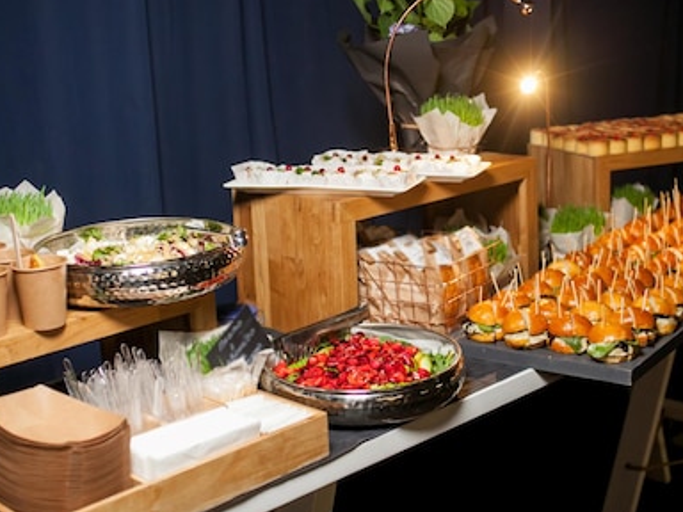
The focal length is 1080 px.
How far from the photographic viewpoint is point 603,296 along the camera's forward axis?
1.96m

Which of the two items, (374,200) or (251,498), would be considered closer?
(251,498)

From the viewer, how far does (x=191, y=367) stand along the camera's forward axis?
154 centimetres

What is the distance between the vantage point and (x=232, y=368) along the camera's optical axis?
158cm

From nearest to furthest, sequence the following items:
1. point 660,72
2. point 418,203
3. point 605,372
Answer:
1. point 605,372
2. point 418,203
3. point 660,72

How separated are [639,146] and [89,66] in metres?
1.29

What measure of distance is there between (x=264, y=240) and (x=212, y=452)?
2.56 ft

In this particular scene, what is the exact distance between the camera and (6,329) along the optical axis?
1.46 metres

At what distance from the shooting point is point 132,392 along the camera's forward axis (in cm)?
143

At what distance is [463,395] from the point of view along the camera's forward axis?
164 centimetres

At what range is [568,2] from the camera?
3818mm

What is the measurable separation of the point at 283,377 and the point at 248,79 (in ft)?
3.96

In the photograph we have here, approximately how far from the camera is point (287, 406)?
1.45 meters

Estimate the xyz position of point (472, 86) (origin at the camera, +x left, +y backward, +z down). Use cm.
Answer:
(-29, -238, -38)

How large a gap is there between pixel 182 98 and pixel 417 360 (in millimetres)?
1101

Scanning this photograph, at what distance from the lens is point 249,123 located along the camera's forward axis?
266cm

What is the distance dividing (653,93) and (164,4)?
8.34 ft

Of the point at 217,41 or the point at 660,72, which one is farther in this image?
the point at 660,72

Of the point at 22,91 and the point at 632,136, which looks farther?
the point at 632,136

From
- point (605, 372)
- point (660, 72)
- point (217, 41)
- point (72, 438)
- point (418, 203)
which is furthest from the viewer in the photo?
point (660, 72)

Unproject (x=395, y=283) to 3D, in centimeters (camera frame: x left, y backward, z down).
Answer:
(-10, -197, 5)

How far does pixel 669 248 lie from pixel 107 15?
1287mm

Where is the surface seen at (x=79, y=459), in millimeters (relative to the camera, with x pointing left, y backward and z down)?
(279, -1170, 217)
